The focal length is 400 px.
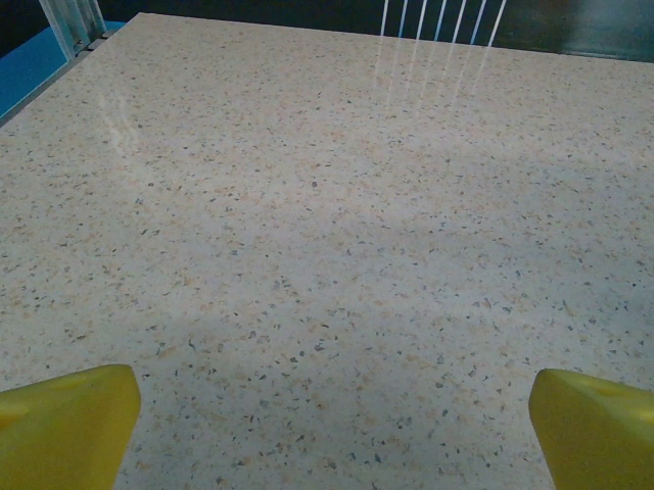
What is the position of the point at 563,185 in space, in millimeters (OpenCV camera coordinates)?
(156, -39, 261)

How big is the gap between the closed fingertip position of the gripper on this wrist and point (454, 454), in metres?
0.086

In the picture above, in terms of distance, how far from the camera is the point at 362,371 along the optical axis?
17.0 cm

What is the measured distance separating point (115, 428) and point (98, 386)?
0.043ft

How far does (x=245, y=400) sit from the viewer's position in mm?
159

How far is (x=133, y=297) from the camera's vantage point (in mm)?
188

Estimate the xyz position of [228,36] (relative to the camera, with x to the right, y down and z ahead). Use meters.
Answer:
(-0.097, -0.205, 0.389)

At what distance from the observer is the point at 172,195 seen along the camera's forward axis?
23.5 cm

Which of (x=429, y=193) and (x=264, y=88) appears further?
(x=264, y=88)

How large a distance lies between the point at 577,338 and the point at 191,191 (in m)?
0.220

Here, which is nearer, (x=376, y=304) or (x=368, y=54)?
(x=376, y=304)

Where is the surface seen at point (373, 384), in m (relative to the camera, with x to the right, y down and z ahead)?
(0.019, 0.059, 0.166)

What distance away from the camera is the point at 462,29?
1.303ft

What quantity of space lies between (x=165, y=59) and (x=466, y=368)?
348 mm

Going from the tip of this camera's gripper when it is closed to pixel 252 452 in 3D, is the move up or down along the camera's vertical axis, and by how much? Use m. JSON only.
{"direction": "down", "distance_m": 0.043}

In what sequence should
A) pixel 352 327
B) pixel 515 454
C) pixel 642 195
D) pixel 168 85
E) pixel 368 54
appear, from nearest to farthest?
pixel 515 454 < pixel 352 327 < pixel 642 195 < pixel 168 85 < pixel 368 54

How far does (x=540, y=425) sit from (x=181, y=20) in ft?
1.528

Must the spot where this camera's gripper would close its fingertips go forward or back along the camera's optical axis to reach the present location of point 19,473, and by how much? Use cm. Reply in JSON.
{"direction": "back", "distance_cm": 3.2}

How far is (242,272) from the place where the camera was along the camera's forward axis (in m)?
0.201

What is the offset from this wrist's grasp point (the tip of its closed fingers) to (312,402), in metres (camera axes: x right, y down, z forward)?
(-0.007, 0.030, 0.067)

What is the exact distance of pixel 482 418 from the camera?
159 millimetres

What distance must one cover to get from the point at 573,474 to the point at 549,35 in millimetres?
440

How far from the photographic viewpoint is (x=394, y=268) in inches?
8.17

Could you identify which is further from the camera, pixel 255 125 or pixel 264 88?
pixel 264 88

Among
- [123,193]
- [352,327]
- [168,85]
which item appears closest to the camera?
[352,327]

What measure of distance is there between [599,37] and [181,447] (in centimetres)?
49.3

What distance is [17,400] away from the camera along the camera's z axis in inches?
2.87
